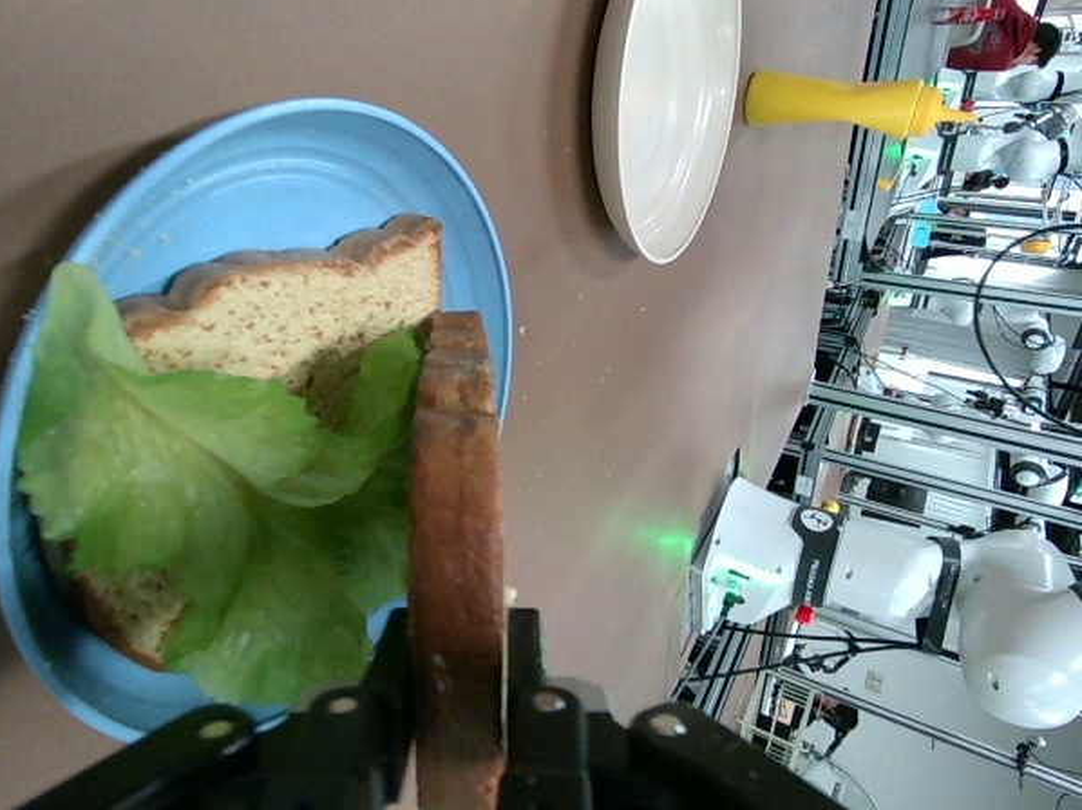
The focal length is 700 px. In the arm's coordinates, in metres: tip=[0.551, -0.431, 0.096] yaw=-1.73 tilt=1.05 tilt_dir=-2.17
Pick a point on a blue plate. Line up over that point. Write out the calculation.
Blue plate: at (288, 167)
Spot straight below the gripper: (365, 600)
Error right in the image ≈ 0.059 m (as if seen from straight overhead; perspective puts the point's pixel left of the landing spot)
Error up in the image ≈ 0.093 m
Image right, in the arm's axes = (cos(yaw), sin(yaw)) = (cos(-1.73), sin(-1.73)) = (-0.159, -0.987)
Image up, in the arm's axes = (-sin(yaw), cos(yaw)) = (0.987, -0.159)
Move = error right × image right + error up × image up = 0.059 × (-0.159, -0.987) + 0.093 × (0.987, -0.159) = (0.082, -0.073) m
Target = tip + move = (0.551, -0.431) + (0.082, -0.073) = (0.633, -0.504) m
Length of the move = √(0.082² + (-0.073)²) = 0.110 m
Already lined up (within 0.02 m)? 0.110 ≥ 0.02, so no
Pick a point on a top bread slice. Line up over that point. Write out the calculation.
Top bread slice: at (458, 541)
Spot straight below the gripper: (365, 600)
Error right in the image ≈ -0.011 m (as if seen from straight overhead; perspective puts the point's pixel right of the landing spot)
Error up in the image ≈ 0.043 m
Image right, in the arm's axes = (cos(yaw), sin(yaw)) = (cos(-1.73), sin(-1.73)) = (-0.159, -0.987)
Image up, in the arm's axes = (-sin(yaw), cos(yaw)) = (0.987, -0.159)
Move = error right × image right + error up × image up = -0.011 × (-0.159, -0.987) + 0.043 × (0.987, -0.159) = (0.044, 0.004) m
Target = tip + move = (0.551, -0.431) + (0.044, 0.004) = (0.595, -0.427) m
Length of the move = √(0.044² + 0.004²) = 0.044 m
Already lined up (within 0.02 m)? 0.044 ≥ 0.02, so no
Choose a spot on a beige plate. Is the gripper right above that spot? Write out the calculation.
Beige plate: at (670, 94)
Spot straight below the gripper: (365, 600)
Error right in the image ≈ 0.379 m
Error up in the image ≈ 0.092 m
Image right, in the arm's axes = (cos(yaw), sin(yaw)) = (cos(-1.73), sin(-1.73)) = (-0.159, -0.987)
Image up, in the arm's axes = (-sin(yaw), cos(yaw)) = (0.987, -0.159)
Move = error right × image right + error up × image up = 0.379 × (-0.159, -0.987) + 0.092 × (0.987, -0.159) = (0.031, -0.389) m
Target = tip + move = (0.551, -0.431) + (0.031, -0.389) = (0.582, -0.820) m
Length of the move = √(0.031² + (-0.389)²) = 0.390 m
Lined up (within 0.02 m)? 0.390 ≥ 0.02, so no
